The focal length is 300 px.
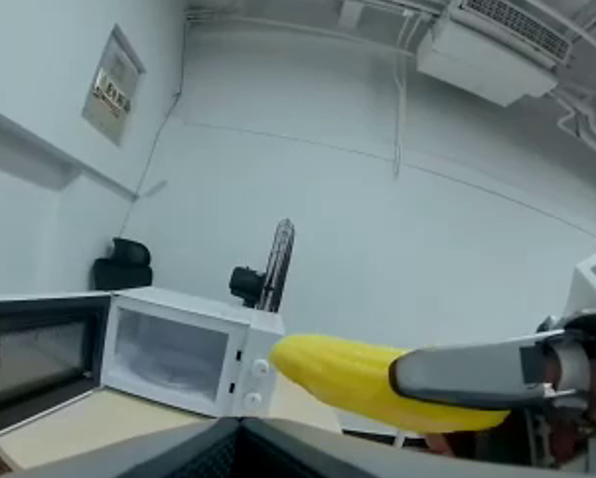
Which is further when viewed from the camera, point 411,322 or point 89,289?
point 411,322

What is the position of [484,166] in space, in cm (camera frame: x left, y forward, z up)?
(-158.9, 243.6, 62.8)

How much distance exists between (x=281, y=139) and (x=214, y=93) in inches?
25.93

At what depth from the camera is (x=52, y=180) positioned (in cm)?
118.2

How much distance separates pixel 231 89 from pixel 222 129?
1.166ft

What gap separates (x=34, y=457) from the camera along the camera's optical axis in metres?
0.279

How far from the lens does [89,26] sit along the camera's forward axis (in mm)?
1030

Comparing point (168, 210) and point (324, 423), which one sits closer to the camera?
point (324, 423)

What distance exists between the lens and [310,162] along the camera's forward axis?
224.0 cm

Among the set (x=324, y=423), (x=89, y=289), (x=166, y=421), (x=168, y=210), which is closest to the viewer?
(x=166, y=421)

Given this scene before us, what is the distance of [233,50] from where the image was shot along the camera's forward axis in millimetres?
2272

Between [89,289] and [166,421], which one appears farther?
[89,289]

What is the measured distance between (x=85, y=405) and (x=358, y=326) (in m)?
1.905

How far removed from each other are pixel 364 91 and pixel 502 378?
102.46 inches

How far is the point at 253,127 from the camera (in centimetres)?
222.5

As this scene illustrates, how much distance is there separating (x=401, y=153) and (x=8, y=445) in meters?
2.629

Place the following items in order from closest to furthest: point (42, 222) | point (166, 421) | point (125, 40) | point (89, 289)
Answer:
point (166, 421), point (42, 222), point (125, 40), point (89, 289)

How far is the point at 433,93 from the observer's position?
2443 mm

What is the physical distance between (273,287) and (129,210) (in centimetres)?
120.5

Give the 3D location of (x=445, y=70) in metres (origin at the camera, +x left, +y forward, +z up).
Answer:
(-1.170, 2.175, 1.311)

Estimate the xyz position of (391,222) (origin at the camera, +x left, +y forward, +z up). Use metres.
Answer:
(-0.699, 2.260, 0.130)

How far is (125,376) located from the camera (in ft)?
1.962

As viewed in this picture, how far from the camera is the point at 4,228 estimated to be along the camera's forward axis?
35.44 inches
